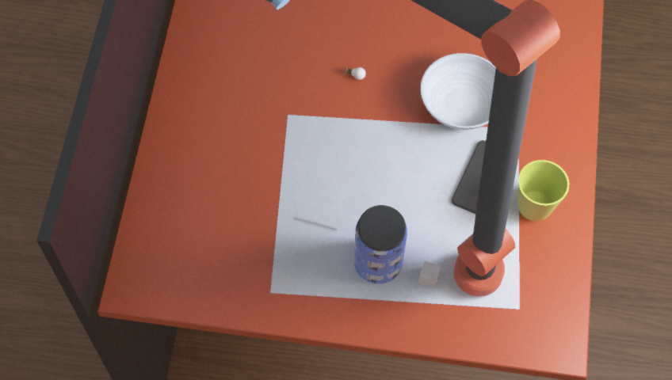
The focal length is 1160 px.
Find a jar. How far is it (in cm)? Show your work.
Location: (379, 244)
Opposite edges: (355, 240), (404, 247)
Span in pixels = sqrt((404 - 355)^2 + (247 - 240)^2) = 49 px
Actual span ≈ 8.1 cm
Depth = focal length * actual span / span in pixels = 1160 * 8.1 / 49 = 191.8 cm
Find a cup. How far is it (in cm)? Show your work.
Location: (541, 189)
Opposite edges: (543, 160), (543, 218)
Span in pixels = 218 - 160 = 58 px
Actual span ≈ 10.4 cm
Depth = focal length * actual span / span in pixels = 1160 * 10.4 / 58 = 208.0 cm
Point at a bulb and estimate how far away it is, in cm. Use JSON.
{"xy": [357, 73], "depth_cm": 220.0}
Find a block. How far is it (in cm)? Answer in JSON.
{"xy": [429, 274], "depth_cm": 200.5}
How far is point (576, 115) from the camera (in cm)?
218.6
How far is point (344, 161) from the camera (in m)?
2.138
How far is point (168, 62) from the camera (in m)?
2.231
